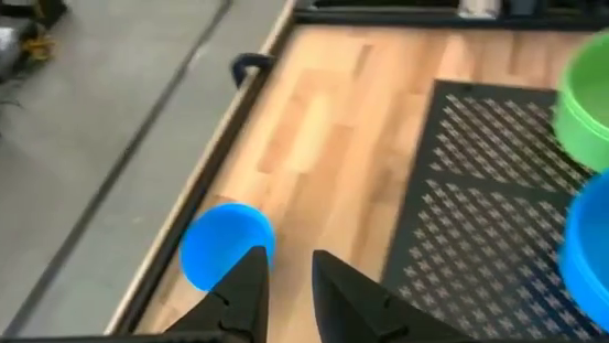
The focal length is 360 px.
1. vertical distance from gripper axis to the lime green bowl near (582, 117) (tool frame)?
up: 2.8 cm
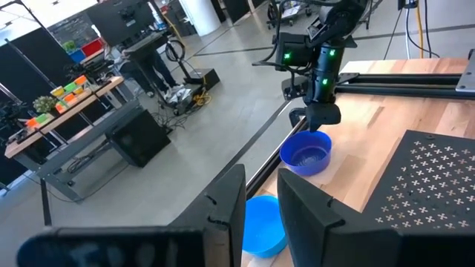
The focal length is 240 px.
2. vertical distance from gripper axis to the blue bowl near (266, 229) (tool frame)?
down: 29.0 cm
